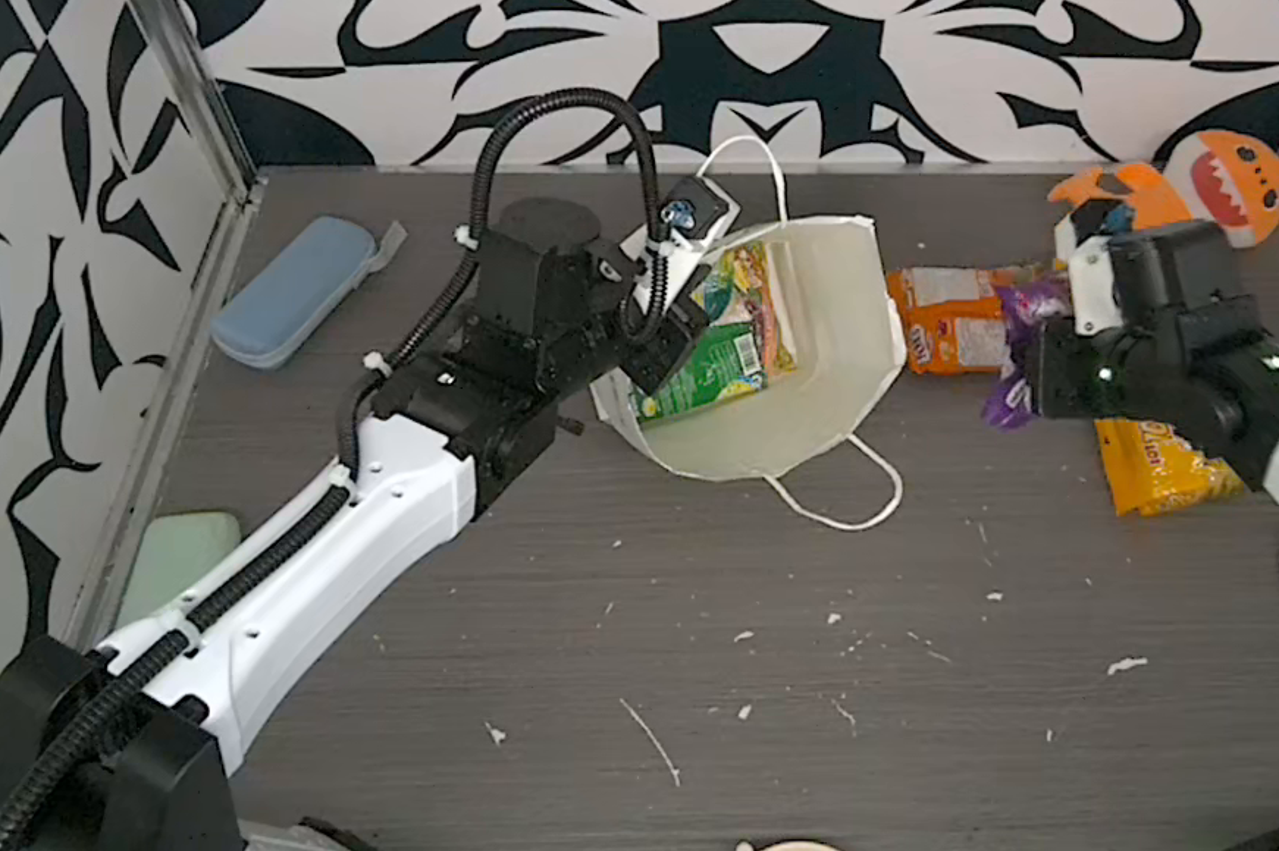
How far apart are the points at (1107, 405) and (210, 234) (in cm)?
99.6
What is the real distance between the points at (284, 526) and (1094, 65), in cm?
96.8
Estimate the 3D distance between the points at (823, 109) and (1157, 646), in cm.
64.0
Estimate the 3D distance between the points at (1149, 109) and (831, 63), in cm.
36.1
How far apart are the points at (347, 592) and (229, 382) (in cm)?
61.8
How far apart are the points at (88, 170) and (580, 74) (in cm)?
47.6
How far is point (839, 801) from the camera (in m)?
0.828
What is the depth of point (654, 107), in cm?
121.8
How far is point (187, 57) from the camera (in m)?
1.133
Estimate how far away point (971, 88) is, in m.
1.207
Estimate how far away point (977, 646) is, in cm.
89.6
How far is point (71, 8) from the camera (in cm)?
97.4
